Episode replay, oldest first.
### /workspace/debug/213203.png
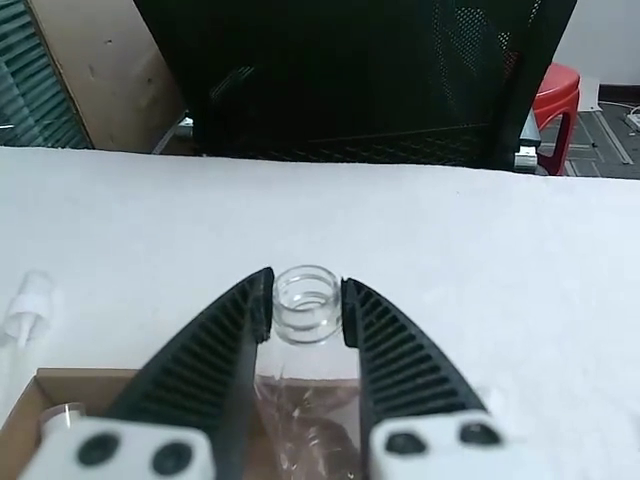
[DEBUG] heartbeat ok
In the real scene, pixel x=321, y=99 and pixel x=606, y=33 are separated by 193.1 cm, point to point.
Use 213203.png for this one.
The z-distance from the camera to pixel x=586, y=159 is 171.8 cm.
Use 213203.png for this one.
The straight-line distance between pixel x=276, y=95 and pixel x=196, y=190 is 14.2 cm.
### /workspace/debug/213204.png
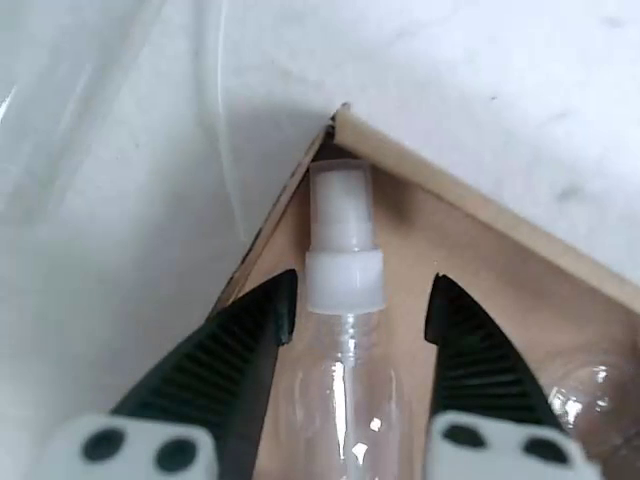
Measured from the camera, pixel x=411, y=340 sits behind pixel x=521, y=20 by 2.5 cm.
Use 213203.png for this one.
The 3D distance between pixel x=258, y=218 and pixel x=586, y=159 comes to 170.4 cm.
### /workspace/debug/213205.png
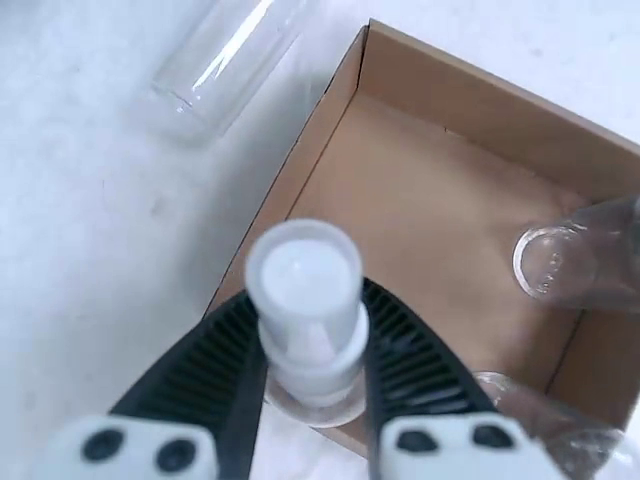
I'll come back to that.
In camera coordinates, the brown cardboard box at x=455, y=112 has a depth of 22.2 cm.
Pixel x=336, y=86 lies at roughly 20.3 cm from the camera.
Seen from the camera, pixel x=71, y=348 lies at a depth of 22.8 cm.
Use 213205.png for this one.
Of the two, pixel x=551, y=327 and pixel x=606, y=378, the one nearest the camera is pixel x=606, y=378.
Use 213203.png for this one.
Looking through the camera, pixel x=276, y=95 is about 48.4 cm away.
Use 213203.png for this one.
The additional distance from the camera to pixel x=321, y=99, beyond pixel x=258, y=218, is 8.6 cm.
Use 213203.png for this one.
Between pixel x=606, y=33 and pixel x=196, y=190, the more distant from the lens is pixel x=606, y=33.
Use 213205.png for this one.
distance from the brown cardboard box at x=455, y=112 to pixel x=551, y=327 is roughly 11.7 cm
